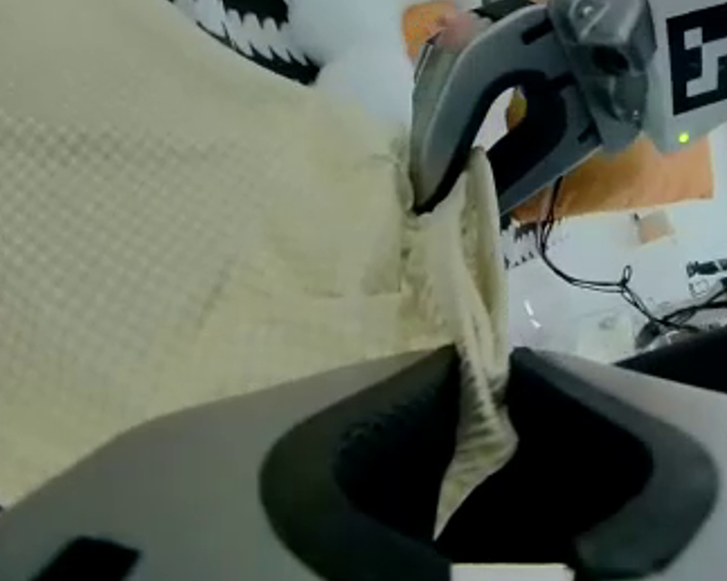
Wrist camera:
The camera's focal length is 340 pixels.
### What's the depth to point <507, 447> in centimeters? Digits only.
10.9

### Along the viewing direction, how far away is point <444, 181> in centimeters? Digits only.
15.1

### Taking point <678, 23> as the reference, how far behind it is point <395, 66> in depth in centimeters? Digits only.
16.7

### Guess how far point <676, 104> is from the lens. I need it in centimeters. Digits only.
9.6

### Find the depth of point <572, 93>. I need it in centimeters. Digits only.
12.4

### Work out how far point <649, 115> is from the camera's viewpoint. I need it in centimeters. Digits only.
11.4

### Judging from the image, how far is point <395, 66> from point <444, 181> in centimeters? Digits only.
15.3

